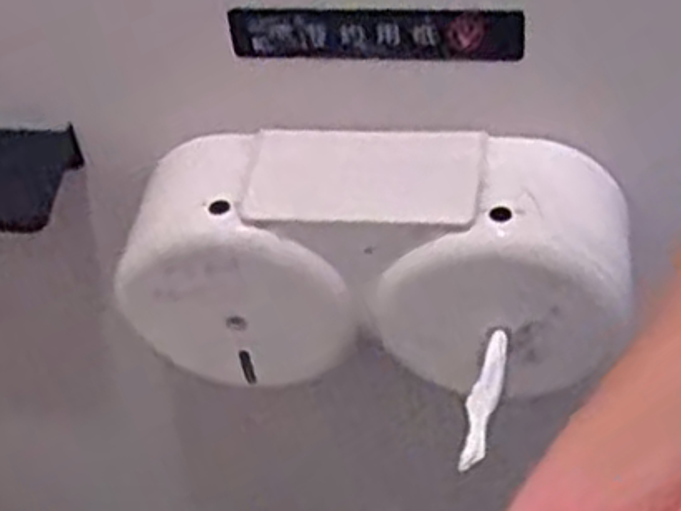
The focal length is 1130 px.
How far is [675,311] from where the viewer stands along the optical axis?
0.442m

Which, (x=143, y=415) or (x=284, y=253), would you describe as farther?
(x=143, y=415)

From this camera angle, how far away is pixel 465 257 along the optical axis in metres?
0.747

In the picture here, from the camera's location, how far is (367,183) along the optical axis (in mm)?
750

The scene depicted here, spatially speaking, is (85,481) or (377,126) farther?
(85,481)

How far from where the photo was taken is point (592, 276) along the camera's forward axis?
2.519 ft

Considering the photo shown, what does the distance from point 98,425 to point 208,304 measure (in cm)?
51.4

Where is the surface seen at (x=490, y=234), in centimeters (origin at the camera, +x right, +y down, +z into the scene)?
(9.9, -1.4, 73.9)

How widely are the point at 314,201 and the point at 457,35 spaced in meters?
0.141

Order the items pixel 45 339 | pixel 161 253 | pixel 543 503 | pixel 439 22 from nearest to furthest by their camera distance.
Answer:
pixel 543 503 → pixel 439 22 → pixel 161 253 → pixel 45 339

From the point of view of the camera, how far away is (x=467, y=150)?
75.8 cm

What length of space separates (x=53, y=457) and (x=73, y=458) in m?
0.022

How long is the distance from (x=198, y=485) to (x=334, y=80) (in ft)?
2.294

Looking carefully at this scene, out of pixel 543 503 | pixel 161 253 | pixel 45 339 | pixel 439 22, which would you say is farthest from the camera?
pixel 45 339

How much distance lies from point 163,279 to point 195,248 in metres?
0.031

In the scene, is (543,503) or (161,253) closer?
(543,503)

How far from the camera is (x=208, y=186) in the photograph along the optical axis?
80.8 centimetres

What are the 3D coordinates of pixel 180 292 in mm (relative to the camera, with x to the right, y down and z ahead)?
(-113, 26, 800)

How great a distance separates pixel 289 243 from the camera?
759mm

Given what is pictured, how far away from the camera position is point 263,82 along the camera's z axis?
2.565 ft

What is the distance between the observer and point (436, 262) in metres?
0.752

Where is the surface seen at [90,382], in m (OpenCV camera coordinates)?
(-0.272, 0.138, 1.243)

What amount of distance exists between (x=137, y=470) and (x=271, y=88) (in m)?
0.652
